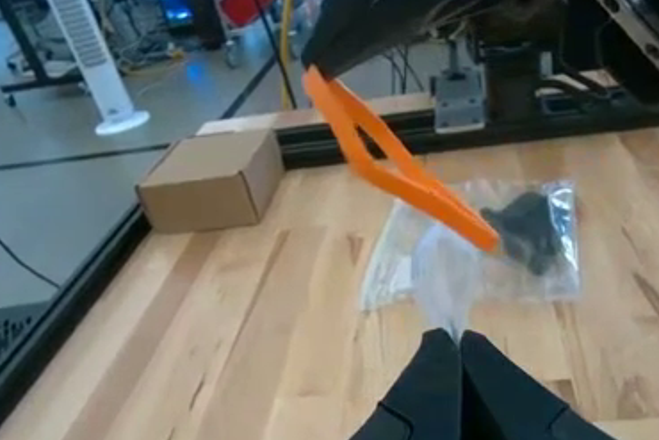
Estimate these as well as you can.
I need the width of the cardboard box.
The cardboard box measures 133mm across.
what depth is the cardboard box at
The depth of the cardboard box is 515mm.
